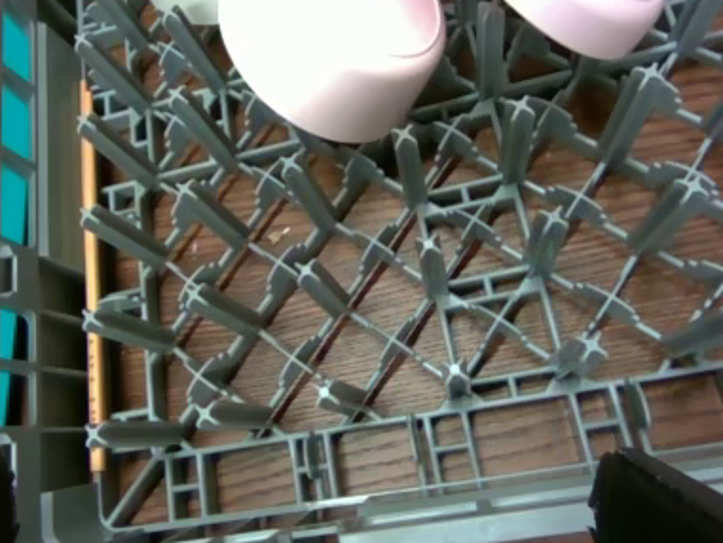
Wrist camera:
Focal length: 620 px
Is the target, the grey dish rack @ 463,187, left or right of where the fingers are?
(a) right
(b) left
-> a
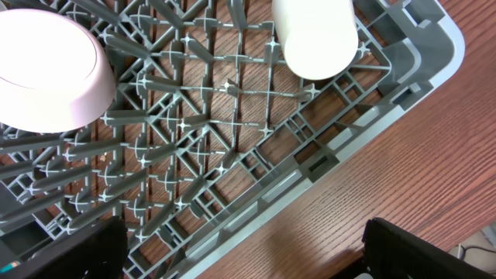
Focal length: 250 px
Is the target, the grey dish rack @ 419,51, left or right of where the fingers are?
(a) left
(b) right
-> b
